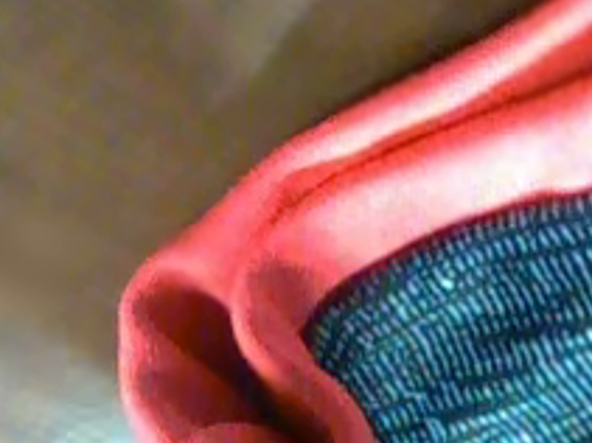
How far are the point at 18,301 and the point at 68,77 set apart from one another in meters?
0.022

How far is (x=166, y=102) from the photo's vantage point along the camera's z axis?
0.257 feet

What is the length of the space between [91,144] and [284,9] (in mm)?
20

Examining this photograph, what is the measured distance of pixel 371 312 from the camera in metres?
0.084

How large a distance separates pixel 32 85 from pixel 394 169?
0.031 metres

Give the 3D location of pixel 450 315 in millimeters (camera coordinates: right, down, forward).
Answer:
(15, 9, 85)

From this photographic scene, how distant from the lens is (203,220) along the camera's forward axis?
8.2 cm

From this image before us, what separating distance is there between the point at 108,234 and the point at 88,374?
0.62 inches

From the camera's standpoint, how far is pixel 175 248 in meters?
0.083

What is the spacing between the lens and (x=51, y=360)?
89mm

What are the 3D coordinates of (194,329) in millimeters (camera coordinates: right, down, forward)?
(-9, 10, 83)

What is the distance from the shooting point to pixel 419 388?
0.291 ft

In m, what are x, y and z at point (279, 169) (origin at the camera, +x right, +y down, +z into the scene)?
(-0.001, -0.005, 0.079)

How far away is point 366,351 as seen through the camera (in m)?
0.086

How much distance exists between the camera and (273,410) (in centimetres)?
8.3

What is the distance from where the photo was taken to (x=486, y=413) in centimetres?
9.2
